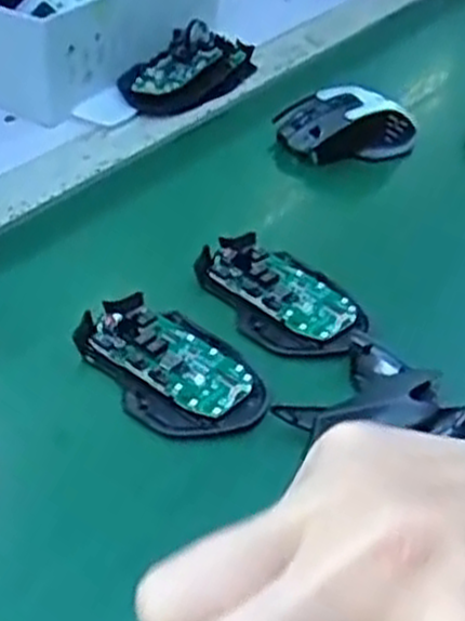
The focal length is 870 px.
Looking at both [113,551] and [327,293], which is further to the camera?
[327,293]

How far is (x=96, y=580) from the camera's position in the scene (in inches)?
15.88

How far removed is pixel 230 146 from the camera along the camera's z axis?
68.5 cm

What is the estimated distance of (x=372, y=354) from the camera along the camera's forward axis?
48.6 cm

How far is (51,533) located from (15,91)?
0.42 metres

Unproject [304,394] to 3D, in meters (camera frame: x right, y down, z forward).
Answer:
(0.038, 0.045, 0.466)

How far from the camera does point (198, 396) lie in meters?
0.46

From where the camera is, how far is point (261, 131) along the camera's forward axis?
0.69 metres

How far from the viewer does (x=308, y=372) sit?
0.48 meters

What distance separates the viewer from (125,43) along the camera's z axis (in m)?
0.74

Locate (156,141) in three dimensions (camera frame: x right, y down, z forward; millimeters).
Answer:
(-59, -130, 673)

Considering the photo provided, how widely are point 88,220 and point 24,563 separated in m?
0.30

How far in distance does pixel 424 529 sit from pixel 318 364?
0.34 metres

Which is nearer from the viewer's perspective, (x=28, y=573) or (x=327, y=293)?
(x=28, y=573)

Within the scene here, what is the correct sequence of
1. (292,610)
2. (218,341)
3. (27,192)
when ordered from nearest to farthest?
(292,610)
(218,341)
(27,192)

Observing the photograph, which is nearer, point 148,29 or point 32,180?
point 32,180

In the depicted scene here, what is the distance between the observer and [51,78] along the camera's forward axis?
2.240 ft

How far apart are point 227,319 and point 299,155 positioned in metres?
0.21

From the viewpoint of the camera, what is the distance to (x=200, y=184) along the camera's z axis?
0.67m

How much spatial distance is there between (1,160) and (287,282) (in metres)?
0.26

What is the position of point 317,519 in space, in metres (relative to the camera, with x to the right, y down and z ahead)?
(0.015, 0.038, 0.159)

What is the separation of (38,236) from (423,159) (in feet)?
0.99

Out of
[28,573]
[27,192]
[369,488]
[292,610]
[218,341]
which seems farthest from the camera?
[27,192]
